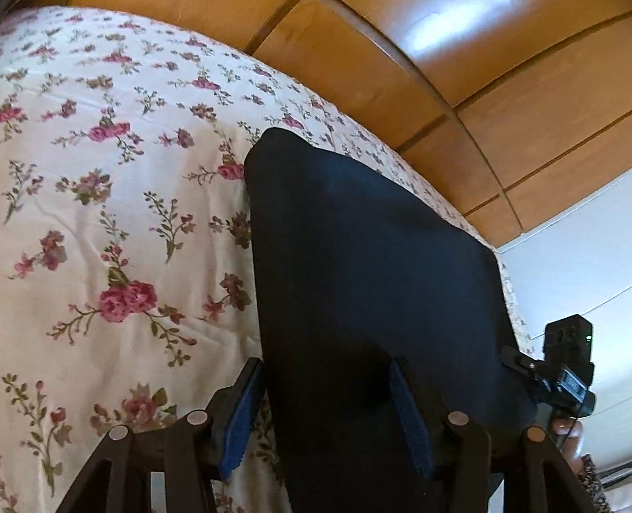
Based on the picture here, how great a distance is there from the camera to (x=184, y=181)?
0.15 metres

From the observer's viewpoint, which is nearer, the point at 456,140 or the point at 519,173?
the point at 456,140

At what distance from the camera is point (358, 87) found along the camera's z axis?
1.396 ft

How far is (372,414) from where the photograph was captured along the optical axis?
0.11 m

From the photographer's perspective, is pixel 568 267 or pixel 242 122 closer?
pixel 242 122

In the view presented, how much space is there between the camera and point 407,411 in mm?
85

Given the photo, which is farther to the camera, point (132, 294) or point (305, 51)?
point (305, 51)

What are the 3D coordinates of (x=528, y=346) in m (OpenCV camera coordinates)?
(0.679, 0.271, 0.672)

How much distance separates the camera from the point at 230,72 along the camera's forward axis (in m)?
0.26

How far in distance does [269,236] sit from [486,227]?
966mm

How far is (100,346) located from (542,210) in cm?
118.0

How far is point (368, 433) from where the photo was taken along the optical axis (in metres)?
0.10

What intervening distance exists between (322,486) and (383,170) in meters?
0.39

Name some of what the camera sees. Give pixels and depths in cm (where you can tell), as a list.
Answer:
- glossy wooden wardrobe panels (493,61)
- dark navy fabric pants (370,262): 15.4 cm

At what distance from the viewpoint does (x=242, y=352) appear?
0.379 feet

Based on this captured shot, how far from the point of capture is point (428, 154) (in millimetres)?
580

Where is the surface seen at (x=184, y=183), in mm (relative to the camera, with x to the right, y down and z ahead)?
(-75, -43, 146)

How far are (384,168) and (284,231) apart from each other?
31.7cm
